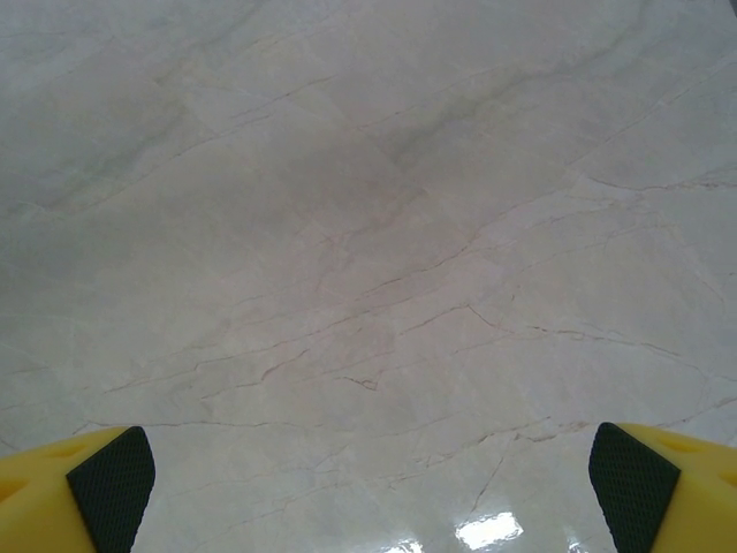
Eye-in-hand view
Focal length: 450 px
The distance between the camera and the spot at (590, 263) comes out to twenty-four centimetres.
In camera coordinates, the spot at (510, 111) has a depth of twenty-five centimetres.
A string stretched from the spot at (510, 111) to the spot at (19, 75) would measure twenty-seven centimetres.
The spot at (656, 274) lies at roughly twenty-four centimetres from the camera.
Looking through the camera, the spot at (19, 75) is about twenty-five centimetres away.
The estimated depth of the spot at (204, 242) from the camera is twenty-four centimetres.
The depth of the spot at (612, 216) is twenty-four centimetres.
